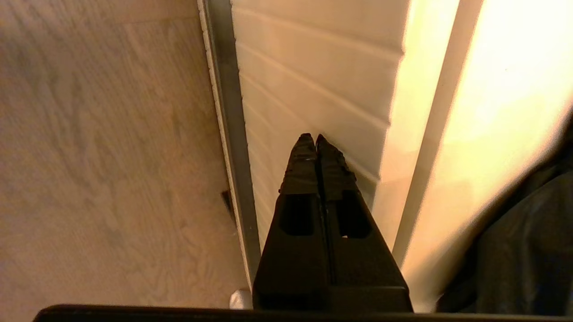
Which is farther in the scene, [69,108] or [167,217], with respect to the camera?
[167,217]

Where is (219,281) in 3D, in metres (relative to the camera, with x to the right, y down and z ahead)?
(-0.173, 0.306, 0.726)

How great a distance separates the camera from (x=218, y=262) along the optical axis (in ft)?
2.26

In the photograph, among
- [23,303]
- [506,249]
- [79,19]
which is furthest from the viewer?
[23,303]

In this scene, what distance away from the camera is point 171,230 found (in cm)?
57.7

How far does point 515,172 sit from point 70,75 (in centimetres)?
48.0

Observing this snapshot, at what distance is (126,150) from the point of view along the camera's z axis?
0.46m

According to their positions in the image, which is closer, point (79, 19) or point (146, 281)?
point (79, 19)

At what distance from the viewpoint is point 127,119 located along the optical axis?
43.5 centimetres

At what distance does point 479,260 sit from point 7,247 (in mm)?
625

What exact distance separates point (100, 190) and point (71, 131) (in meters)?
0.11

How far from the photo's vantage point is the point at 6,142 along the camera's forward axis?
382mm

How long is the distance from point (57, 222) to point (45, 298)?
17.4 centimetres

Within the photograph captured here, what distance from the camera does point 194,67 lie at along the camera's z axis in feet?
1.45

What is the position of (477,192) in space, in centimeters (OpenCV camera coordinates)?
(9.0, 1.5, 13.4)

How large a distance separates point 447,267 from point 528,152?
75 mm

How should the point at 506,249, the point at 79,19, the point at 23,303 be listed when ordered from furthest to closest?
1. the point at 23,303
2. the point at 79,19
3. the point at 506,249

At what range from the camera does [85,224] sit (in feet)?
1.60

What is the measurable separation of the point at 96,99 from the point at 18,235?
25.7 cm

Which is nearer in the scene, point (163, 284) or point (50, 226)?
point (50, 226)

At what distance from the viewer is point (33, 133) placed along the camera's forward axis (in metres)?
0.39

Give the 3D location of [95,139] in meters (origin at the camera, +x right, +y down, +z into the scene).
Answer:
(-0.290, -0.033, 0.429)

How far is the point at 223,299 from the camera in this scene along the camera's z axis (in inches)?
30.38
